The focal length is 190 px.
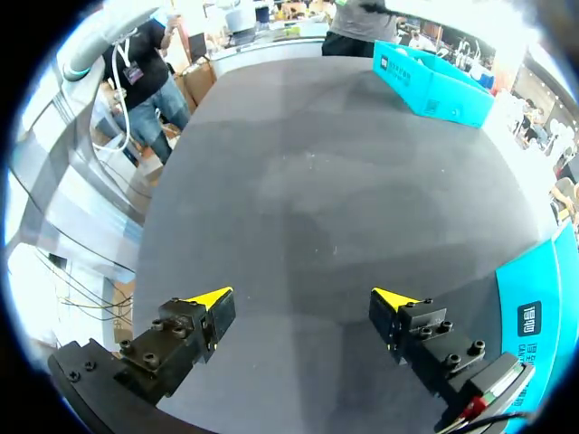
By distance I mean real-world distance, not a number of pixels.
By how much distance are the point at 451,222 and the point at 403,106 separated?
0.36m

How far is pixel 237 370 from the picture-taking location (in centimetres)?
17.9

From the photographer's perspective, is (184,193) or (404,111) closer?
(184,193)

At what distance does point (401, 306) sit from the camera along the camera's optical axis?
0.07 meters

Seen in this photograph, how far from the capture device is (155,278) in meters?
0.24

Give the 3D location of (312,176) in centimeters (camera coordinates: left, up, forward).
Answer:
(-1.6, 7.4, 30.0)

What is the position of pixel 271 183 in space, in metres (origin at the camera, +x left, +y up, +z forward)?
(0.050, 0.064, 0.300)

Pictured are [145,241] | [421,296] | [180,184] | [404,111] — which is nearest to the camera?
[421,296]

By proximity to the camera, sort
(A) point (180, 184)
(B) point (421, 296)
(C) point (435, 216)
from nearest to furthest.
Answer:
(B) point (421, 296) < (C) point (435, 216) < (A) point (180, 184)

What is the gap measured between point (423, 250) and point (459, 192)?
161 millimetres

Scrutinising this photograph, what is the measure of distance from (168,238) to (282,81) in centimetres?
56.3

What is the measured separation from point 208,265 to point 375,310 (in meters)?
0.23

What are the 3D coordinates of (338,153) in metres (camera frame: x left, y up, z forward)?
(-0.065, 0.124, 0.320)

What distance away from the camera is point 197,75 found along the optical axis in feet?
4.00

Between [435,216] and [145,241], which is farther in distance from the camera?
[145,241]

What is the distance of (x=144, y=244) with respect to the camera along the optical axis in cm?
27.0

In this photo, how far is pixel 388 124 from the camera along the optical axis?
1.169ft

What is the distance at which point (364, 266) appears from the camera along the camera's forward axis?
230 mm

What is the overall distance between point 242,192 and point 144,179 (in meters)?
1.19

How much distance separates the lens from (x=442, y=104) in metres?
0.33

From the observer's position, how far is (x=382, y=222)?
255 mm

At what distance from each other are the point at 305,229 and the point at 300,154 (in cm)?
14.7

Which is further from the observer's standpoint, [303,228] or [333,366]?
[303,228]
